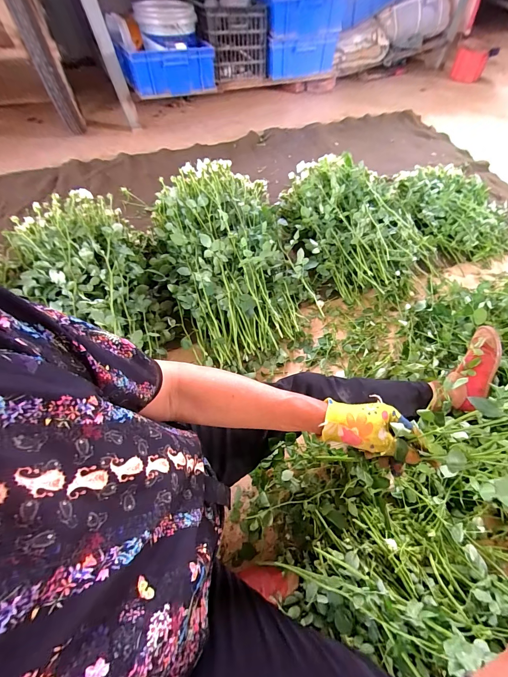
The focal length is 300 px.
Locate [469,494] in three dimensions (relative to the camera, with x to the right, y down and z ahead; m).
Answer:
(0.466, 0.338, 0.576)

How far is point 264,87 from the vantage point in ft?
5.511

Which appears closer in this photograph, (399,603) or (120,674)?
(120,674)

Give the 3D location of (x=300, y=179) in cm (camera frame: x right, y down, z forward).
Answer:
(18.8, -60.2, 115.5)

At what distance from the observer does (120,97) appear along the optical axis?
159.1cm

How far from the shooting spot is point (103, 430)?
0.224m

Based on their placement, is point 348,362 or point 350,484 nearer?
point 350,484

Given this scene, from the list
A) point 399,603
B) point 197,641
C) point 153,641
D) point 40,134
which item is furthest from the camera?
point 40,134

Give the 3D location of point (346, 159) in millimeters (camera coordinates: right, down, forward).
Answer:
(329, -611, 1029)

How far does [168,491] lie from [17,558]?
9.9 centimetres

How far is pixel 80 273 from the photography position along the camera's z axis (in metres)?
0.783

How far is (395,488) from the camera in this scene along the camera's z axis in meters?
0.600

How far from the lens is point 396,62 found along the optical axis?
6.258 feet

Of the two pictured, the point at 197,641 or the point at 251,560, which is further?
the point at 251,560

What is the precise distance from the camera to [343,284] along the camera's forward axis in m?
0.938

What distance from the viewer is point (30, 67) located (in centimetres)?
151.0

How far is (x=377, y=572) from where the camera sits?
0.511m

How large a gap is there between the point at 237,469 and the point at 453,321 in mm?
728

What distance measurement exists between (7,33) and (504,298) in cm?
203.2

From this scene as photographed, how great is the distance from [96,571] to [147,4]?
6.357 ft

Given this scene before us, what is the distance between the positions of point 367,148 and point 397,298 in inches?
38.33

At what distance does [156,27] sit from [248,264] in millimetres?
1184

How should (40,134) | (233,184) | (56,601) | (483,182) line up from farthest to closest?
1. (40,134)
2. (483,182)
3. (233,184)
4. (56,601)
